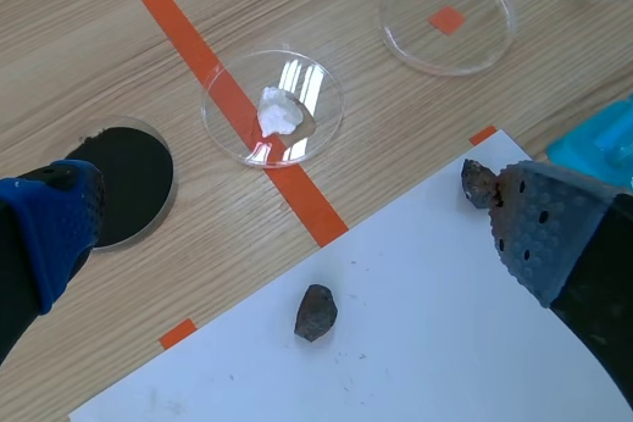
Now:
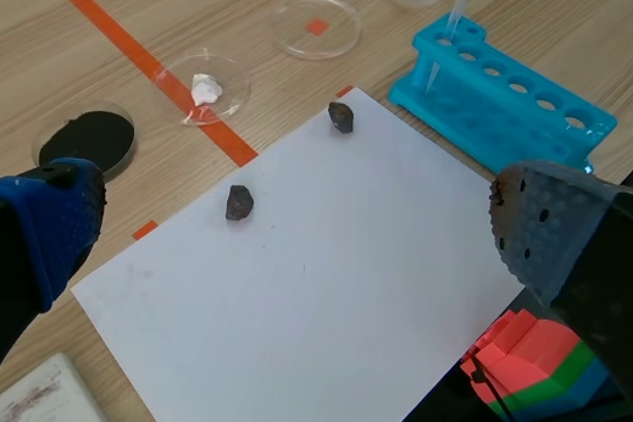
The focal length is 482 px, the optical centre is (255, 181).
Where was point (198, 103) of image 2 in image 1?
[266, 131]
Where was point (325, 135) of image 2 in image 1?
[449, 210]
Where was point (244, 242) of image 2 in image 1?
[318, 377]
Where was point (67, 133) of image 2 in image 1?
[81, 153]
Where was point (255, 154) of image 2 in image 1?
[344, 227]
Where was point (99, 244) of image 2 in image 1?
[113, 348]
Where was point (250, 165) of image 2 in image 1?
[336, 245]
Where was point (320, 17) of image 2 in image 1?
[452, 4]
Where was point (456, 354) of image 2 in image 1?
out of view
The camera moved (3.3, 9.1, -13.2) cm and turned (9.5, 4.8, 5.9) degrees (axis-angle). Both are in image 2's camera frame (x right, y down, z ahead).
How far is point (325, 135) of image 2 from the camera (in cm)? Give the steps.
In image 1: (449, 210)
Lens distortion: small
Corrected for the turn = (449, 210) rotated by (-9.5, -4.8, -5.9) degrees = (413, 271)
Shift in y = 271 - 135 = 136 px
Pixels from centre = 271 - 181 = 90 px
Depth = (focal length * move down - pixels from centre * move ahead) / shift = (482 * 9.1 - 90 * (-13.2)) / 136 = (4386.2 - (-1188)) / 136 = 5574.2 / 136 = 41.0 cm
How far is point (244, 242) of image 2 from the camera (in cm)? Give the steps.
In image 1: (318, 377)
Lens distortion: small
Corrected for the turn = (318, 377) rotated by (-9.5, -4.8, -5.9) degrees = (306, 469)
Shift in y = 469 - 242 = 227 px
Pixels from centre = 469 - 181 = 288 px
Depth = (focal length * move down - pixels from centre * move ahead) / shift = (482 * 9.1 - 288 * (-13.2)) / 227 = (4386.2 - (-3801.6)) / 227 = 8187.8 / 227 = 36.1 cm
